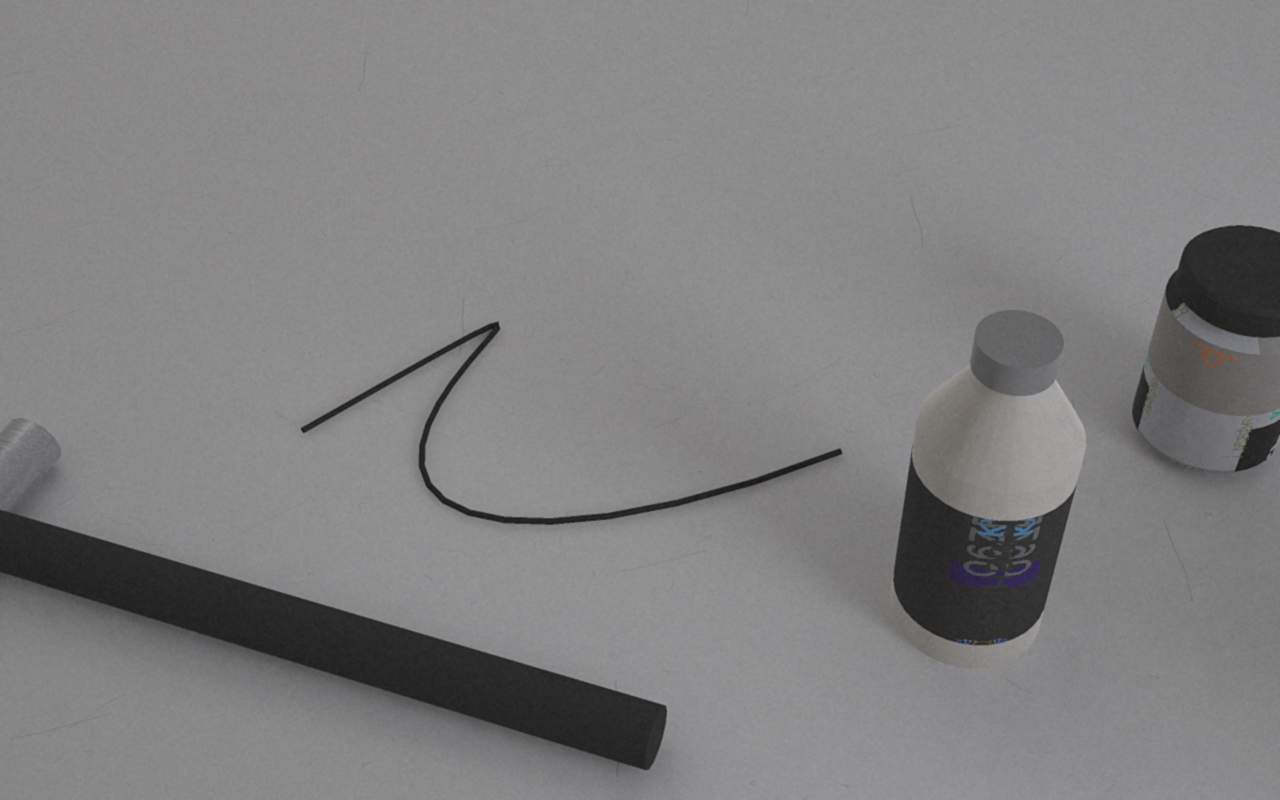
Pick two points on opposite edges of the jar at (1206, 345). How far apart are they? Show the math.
Physical size ≈ 10.5 cm
Endpoints: (1206, 231), (1206, 471)
Size in pixels = 471 - 231 = 240 px
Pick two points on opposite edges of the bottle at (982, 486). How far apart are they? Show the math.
Physical size ≈ 5.9 cm
Endpoints: (909, 468), (1070, 508)
Size in pixels = √((1070 - 909)² + (508 - 468)²) = 166 px
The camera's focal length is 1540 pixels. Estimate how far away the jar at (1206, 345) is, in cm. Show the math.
Depth = focal length × physical size / size in pixels = 1540 × 10.5 / 240 = 67.4 cm
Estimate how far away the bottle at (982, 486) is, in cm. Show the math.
Depth = focal length × physical size / size in pixels = 1540 × 5.9 / 166 = 54.7 cm
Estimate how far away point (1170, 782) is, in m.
0.57
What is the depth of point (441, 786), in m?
0.57
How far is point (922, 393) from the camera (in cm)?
72.0
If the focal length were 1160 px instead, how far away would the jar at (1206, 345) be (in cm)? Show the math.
Depth = focal length × physical size / size in pixels = 1160 × 10.5 / 240 = 50.8 cm
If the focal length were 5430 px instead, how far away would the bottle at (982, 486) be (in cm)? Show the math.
Depth = focal length × physical size / size in pixels = 5430 × 5.9 / 166 = 193.0 cm
